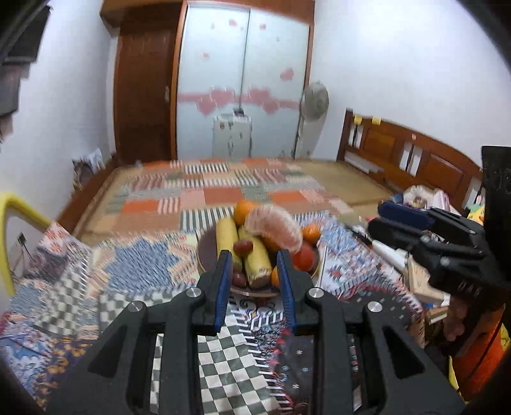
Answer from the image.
Q: What gripper opening do I need for the peeled pomelo segment near [268, 221]? (Unit: cm) Roughly is fine.
A: 5 cm.
Q: Is the peeled pomelo segment near [268, 221] or the large orange near [243, 208] the nearer one?
A: The peeled pomelo segment.
Q: How far into the scene is the smaller orange near [311, 232], counting from the camera? (Unit: cm) Roughly is fine.
A: 31 cm.
